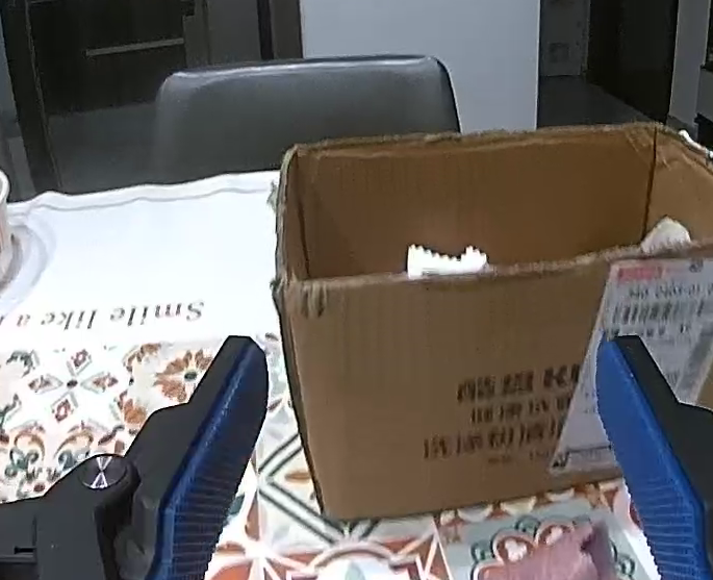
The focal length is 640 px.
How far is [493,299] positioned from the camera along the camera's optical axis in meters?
0.24

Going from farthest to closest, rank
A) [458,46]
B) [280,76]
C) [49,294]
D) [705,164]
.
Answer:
[458,46] > [280,76] > [49,294] > [705,164]

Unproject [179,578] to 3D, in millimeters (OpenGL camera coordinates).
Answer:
(-25, -40, -79)

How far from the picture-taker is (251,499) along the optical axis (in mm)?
336

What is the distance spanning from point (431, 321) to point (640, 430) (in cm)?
15.1

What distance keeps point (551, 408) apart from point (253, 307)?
0.894 ft

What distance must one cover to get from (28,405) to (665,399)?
0.42 metres

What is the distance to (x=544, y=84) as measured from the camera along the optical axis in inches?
131.29

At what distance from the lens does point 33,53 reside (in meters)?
1.43

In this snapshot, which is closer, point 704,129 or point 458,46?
point 458,46

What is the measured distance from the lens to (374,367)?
0.25m

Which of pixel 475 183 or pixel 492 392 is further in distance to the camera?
pixel 475 183

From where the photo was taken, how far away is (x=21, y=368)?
0.43m

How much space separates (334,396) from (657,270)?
0.463ft

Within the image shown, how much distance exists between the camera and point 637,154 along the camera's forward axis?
0.36 metres

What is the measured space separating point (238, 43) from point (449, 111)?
98.1cm

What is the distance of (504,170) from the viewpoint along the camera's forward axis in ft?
1.19

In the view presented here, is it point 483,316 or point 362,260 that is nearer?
point 483,316

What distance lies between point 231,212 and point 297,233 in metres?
0.30

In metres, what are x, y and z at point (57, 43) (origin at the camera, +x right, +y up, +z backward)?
(-1.658, 1.251, -3.013)

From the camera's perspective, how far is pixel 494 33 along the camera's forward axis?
1.42m

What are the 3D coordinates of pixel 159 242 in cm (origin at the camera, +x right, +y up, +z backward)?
(-18.8, 4.1, -58.9)

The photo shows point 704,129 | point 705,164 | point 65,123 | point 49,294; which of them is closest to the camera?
point 705,164
